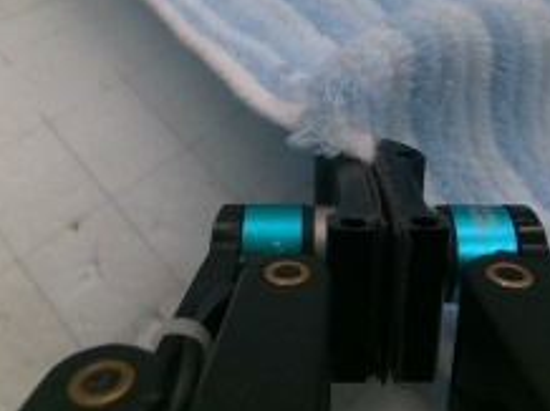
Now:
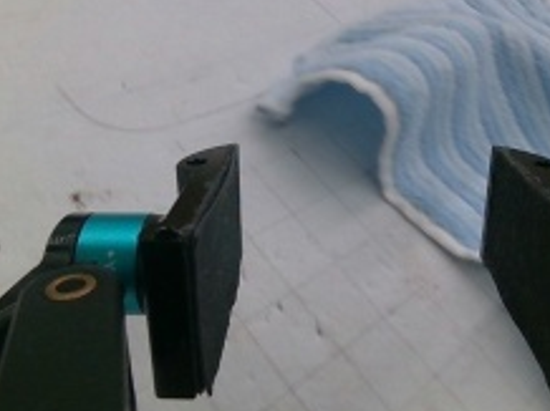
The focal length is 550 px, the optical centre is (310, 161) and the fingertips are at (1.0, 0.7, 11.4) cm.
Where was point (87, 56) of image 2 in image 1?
out of view
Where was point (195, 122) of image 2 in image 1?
[31, 14]
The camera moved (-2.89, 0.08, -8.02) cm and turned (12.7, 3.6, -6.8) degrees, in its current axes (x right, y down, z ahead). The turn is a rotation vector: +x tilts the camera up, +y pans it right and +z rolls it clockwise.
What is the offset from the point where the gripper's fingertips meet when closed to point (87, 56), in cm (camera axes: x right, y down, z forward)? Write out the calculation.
In image 1: out of view, so can't triangulate
Depth by eye ≈ 22.5 cm
Right of the camera = (x - centre x) × depth / focal length = (87 - 310) × 22.5 / 550 = -9.1 cm
Down from the camera = (y - centre y) × depth / focal length = (56 - 161) × 22.5 / 550 = -4.3 cm
Offset = (right, down, depth) - fingertips = (-9.1, -4.3, 22.5) - (1.0, 0.7, 11.4) = (-10.1, -5.0, 11.1) cm
Is that point where the fingertips would close? no
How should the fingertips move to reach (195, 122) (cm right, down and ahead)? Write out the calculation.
In image 1: (31, 14)
Lens distortion: small
Corrected for the turn = (31, 14) rotated by (-12.7, -3.6, 6.8) degrees = (11, 103)
Shift in x = 11 - 195 = -184 px
Pixels from centre = 11 - 310 = -299 px
Depth = (focal length × move right - pixels from centre × move ahead) / shift = (550 × (-2.89) - (-299) × (-8.02)) / (-184) = (-1589.5 - 2397.98) / (-184) = -3987.48 / (-184) = 21.7 cm
Right of the camera = (x - centre x) × depth / focal length = (195 - 310) × 21.7 / 550 = -4.5 cm
Down from the camera = (y - centre y) × depth / focal length = (122 - 161) × 21.7 / 550 = -1.5 cm
Offset = (right, down, depth) - fingertips = (-4.5, -1.5, 21.7) - (1.0, 0.7, 11.4) = (-5.5, -2.2, 10.3) cm
Is that point where the fingertips would close? no
